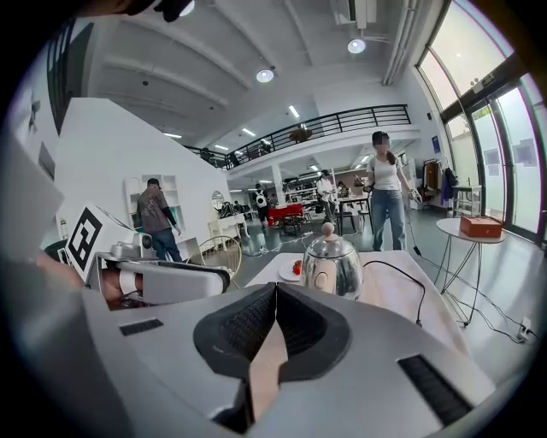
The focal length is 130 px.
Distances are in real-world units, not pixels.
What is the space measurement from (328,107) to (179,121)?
256.49 inches

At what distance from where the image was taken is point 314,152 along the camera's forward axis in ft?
12.972

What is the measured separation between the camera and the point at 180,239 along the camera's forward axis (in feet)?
6.328

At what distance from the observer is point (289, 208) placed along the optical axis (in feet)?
9.769

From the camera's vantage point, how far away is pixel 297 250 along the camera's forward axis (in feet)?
7.615

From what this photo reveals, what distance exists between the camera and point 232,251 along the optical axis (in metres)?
2.828

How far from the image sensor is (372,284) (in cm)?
31.9

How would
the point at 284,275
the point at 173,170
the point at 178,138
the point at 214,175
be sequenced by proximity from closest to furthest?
the point at 284,275 → the point at 173,170 → the point at 214,175 → the point at 178,138

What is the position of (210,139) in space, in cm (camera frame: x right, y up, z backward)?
(-355.1, 435.3, -603.0)

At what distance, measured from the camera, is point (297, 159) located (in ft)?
14.970

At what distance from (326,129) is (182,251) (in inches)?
217.27

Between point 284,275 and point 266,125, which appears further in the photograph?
point 266,125

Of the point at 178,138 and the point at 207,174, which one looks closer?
the point at 207,174

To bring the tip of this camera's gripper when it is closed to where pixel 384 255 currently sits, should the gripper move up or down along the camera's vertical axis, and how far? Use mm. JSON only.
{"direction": "down", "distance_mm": 100}

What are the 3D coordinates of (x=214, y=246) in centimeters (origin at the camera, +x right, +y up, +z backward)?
(-150.9, -69.7, -302.5)

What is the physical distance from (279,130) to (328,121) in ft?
5.948

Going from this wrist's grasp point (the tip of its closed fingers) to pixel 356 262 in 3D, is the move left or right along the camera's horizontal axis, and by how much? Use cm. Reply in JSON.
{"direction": "right", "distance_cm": 16.1}

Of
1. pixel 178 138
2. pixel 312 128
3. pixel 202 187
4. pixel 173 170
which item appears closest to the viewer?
pixel 173 170

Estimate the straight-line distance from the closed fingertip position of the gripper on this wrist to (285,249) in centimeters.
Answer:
245.3

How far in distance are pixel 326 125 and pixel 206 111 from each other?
5.086m

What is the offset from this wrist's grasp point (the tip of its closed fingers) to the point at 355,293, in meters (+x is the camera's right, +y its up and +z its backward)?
(0.162, -0.091, -0.098)

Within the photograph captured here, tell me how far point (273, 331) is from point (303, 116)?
24.306 ft

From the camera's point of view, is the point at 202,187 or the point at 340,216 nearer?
the point at 340,216

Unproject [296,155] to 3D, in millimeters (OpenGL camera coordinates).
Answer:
(730, 2228, -4221)

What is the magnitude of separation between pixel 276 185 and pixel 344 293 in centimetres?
483.6

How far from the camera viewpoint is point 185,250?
7.606 ft

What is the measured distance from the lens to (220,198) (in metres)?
3.476
